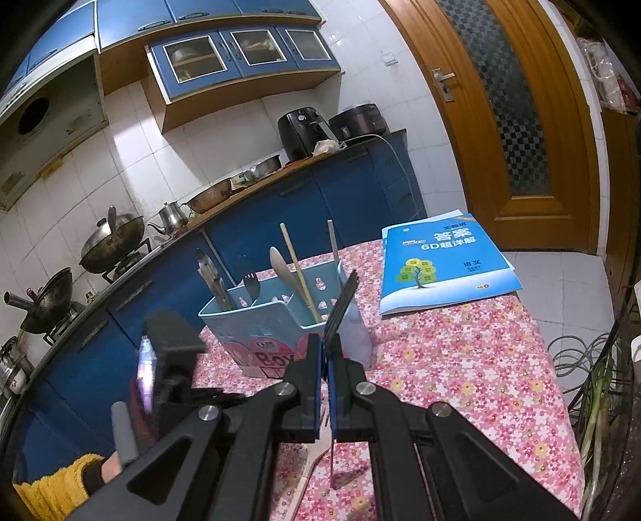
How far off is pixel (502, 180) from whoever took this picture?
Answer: roughly 92.4 cm
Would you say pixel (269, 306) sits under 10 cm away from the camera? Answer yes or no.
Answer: no
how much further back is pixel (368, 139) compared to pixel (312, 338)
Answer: roughly 100.6 cm
